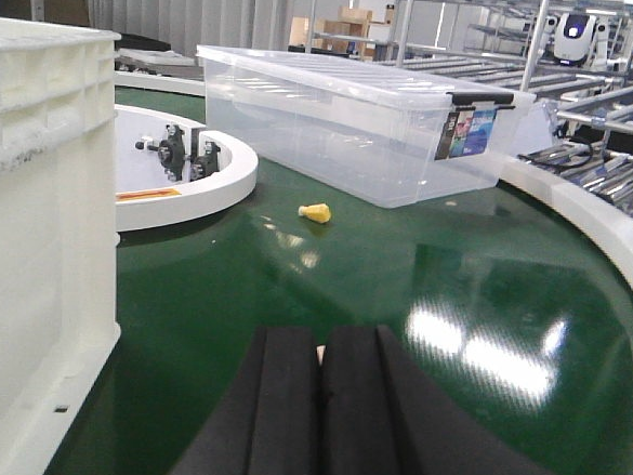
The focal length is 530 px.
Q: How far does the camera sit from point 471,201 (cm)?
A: It's roughly 88.2 cm from the lens.
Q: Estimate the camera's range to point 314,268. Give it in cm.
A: 58.3 cm or so.
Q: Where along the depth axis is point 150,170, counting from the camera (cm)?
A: It's about 104.6 cm away.
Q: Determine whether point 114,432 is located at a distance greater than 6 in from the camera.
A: Yep.
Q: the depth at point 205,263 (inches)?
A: Somewhere near 22.0 in.
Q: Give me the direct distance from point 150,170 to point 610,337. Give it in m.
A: That's roughly 0.834 m.
